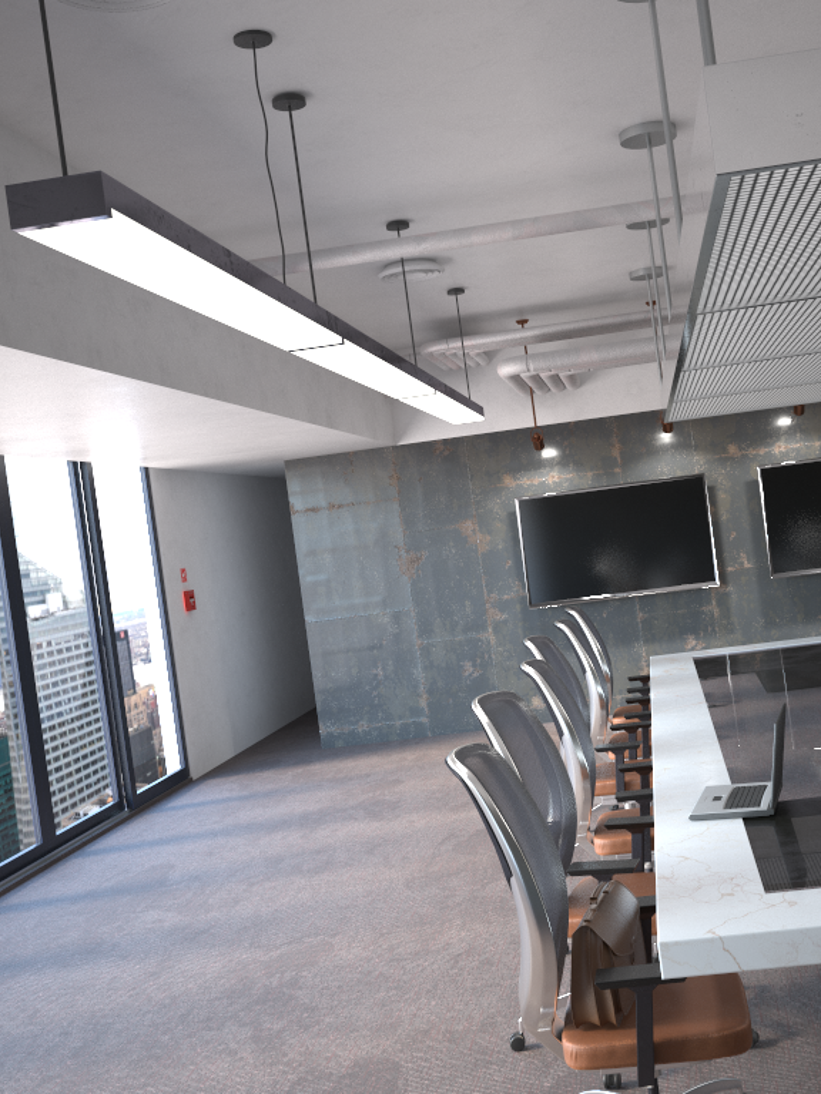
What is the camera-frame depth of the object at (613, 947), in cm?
327.3
